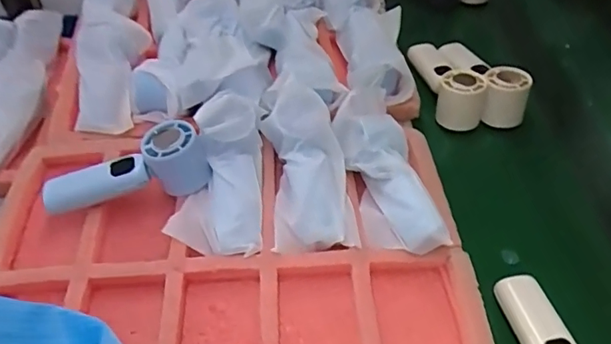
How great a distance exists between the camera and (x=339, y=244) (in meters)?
0.47

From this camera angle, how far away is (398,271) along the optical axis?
0.47m

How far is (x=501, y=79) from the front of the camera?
2.061ft

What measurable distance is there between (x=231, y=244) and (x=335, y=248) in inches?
3.76

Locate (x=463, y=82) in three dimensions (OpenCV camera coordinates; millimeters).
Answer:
(196, -111, 631)

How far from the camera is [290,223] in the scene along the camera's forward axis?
1.530ft

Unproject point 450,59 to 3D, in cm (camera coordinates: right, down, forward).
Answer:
(20.0, -15.5, 70.0)

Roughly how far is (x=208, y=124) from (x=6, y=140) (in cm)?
36.4

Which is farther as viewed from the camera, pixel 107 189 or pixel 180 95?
pixel 180 95

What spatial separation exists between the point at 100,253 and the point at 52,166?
0.14m

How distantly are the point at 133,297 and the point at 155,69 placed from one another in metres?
0.25

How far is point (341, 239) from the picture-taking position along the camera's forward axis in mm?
471

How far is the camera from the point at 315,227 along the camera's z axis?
0.47 metres

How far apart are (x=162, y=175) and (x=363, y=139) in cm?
20.1

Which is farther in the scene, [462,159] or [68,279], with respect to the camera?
[462,159]

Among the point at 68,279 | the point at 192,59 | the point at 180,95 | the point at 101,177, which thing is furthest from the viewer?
the point at 192,59

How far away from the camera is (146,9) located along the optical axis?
0.64 m

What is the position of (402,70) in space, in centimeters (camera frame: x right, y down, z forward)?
(11.5, -12.1, 60.7)

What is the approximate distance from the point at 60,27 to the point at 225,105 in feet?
1.54

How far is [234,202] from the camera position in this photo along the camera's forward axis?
477 millimetres

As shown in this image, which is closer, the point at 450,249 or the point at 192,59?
the point at 450,249

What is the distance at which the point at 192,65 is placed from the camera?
2.083ft

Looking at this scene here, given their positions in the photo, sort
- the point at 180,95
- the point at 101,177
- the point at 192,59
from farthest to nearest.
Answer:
1. the point at 192,59
2. the point at 180,95
3. the point at 101,177
